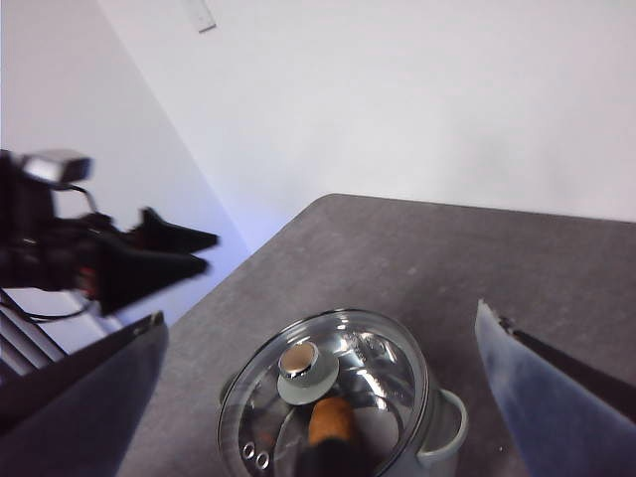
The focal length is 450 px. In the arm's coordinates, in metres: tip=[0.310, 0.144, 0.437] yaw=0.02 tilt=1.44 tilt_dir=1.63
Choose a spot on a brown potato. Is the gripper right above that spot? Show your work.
Brown potato: at (333, 420)
Spot straight below the gripper: below the picture
Error right in the picture: about -0.089 m
Error up in the picture: about 0.218 m
Picture right, in the arm's axes = (cos(yaw), sin(yaw)) = (cos(0.02), sin(0.02)) = (1.000, 0.020)
Picture up, in the arm's axes = (-sin(yaw), cos(yaw)) = (-0.020, 1.000)
Move = error right * picture right + error up * picture up = -0.089 * (1.000, 0.020) + 0.218 * (-0.020, 1.000) = (-0.093, 0.216) m
New position = tip + move = (0.310, 0.144) + (-0.093, 0.216) = (0.217, 0.360) m
Length of the move = sqrt((-0.093)^2 + 0.216^2) = 0.235 m
Lined up (within 0.02 m)? 0.235 >= 0.02, so no
